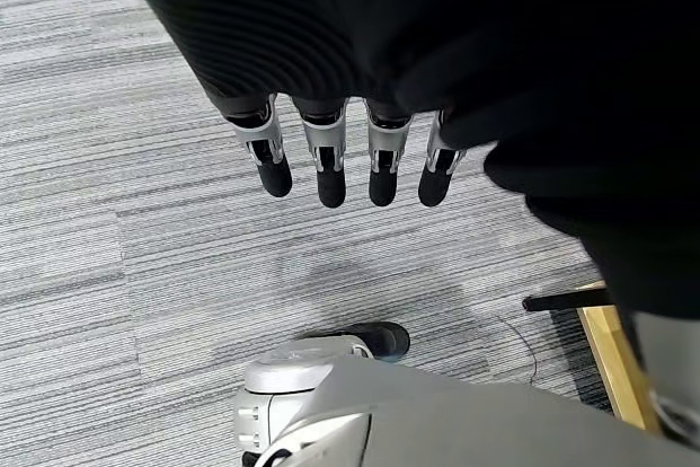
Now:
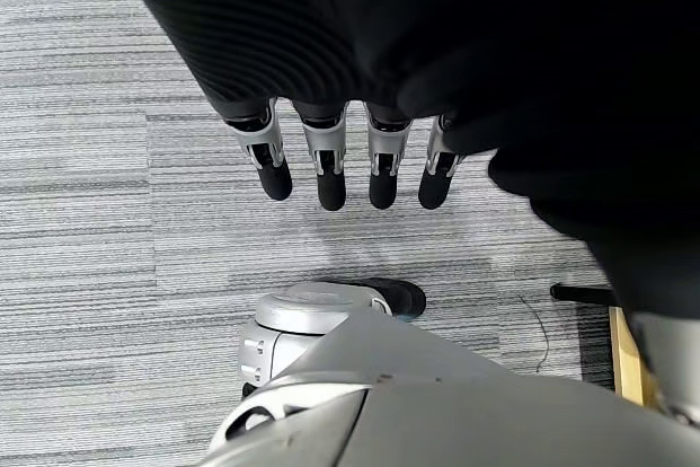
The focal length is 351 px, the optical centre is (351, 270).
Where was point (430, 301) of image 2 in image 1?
[413, 337]
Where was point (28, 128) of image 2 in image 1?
[2, 243]
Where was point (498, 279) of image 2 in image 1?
[473, 302]
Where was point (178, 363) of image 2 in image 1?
[172, 452]
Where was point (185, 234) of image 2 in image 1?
[165, 316]
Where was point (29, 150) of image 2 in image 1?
[4, 264]
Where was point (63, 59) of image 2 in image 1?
[32, 175]
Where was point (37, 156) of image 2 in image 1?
[12, 268]
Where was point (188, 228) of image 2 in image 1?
[168, 310]
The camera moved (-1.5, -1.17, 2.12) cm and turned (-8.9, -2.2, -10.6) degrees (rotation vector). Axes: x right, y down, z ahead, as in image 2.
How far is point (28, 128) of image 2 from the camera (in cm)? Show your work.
Match in image 1: (2, 243)
Lens distortion: small
Corrected for the turn = (2, 243) rotated by (8.9, 2.2, 10.6) degrees = (31, 126)
Disparity in x = 31 − 28 = 3 px, too small to triangulate
Depth by eye ≈ 53.1 cm
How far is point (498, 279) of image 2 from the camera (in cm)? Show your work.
Match in image 1: (473, 302)
Lens distortion: small
Corrected for the turn = (473, 302) rotated by (8.9, 2.2, 10.6) degrees = (484, 271)
Disparity in x = 484 − 498 = -14 px
Pixels from centre = 484 − 351 = 133 px
Depth = (focal length × move right − pixels from centre × move ahead) ÷ disparity = (351 × (-1.5) − 133 × 2.12) ÷ (-14) = (-526.5 − 281.96) ÷ (-14) = -808.46 ÷ (-14) = 57.7 cm
